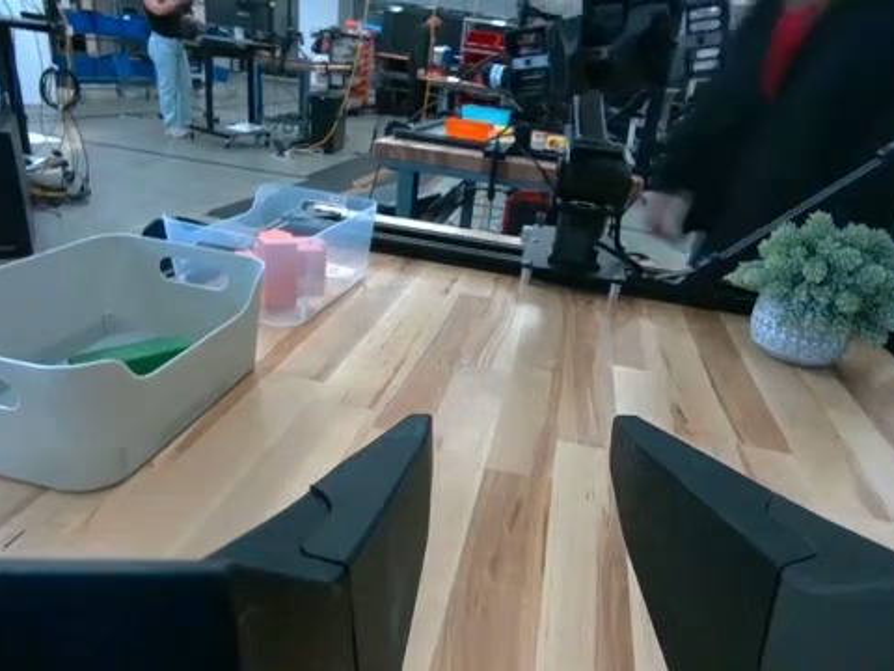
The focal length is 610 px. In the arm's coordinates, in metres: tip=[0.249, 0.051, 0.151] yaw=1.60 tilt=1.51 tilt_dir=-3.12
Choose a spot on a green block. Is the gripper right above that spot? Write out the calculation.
Green block: at (144, 355)
Spot straight below the gripper: below the image
Gap right in the image ≈ -0.217 m
Gap up in the image ≈ 0.268 m
Image right, in the arm's axes = (cos(yaw), sin(yaw)) = (cos(1.60), sin(1.60)) = (-0.029, 1.000)
Image up, in the arm's axes = (-sin(yaw), cos(yaw)) = (-1.000, -0.029)
Move = gap right · image right + gap up · image up = -0.217 · (-0.029, 1.000) + 0.268 · (-1.000, -0.029) = (-0.262, -0.225) m
Goal = tip + move = (0.249, 0.051) + (-0.262, -0.225) = (-0.013, -0.174) m
Distance to move = √((-0.262)² + (-0.225)²) = 0.345 m
Lined up (within 0.02 m)? 0.345 ≥ 0.02, so no
